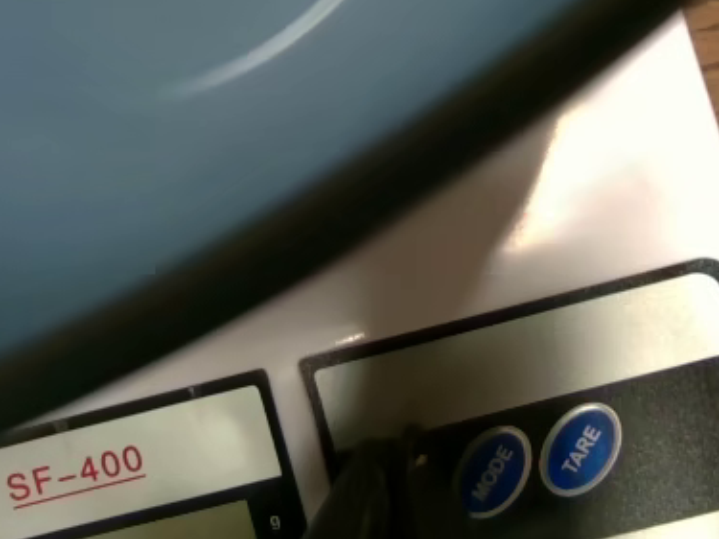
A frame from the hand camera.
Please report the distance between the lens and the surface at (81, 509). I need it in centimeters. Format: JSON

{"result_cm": 10.3}

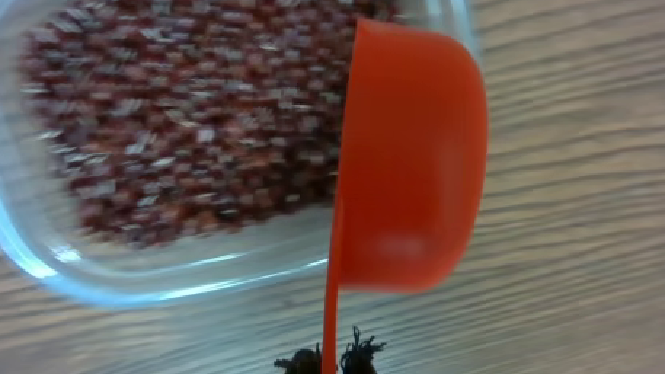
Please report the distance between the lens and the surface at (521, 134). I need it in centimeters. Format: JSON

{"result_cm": 22.8}

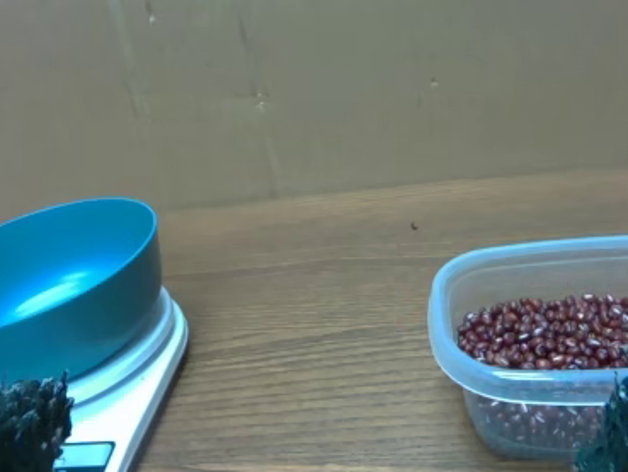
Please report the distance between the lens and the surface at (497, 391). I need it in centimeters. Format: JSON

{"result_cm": 24.8}

